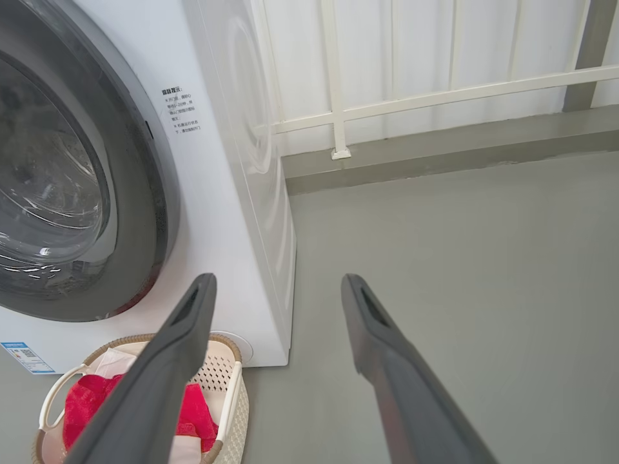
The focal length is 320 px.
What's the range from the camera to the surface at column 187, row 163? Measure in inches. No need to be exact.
Around 15 inches.
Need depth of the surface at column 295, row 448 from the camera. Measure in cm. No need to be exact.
Around 48 centimeters.
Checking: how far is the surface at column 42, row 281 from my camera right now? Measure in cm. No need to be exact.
Around 43 centimeters.
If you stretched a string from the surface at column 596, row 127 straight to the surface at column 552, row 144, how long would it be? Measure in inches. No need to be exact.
Around 7 inches.
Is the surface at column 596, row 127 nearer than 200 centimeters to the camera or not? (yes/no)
Yes.
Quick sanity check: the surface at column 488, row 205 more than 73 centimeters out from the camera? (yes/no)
Yes.
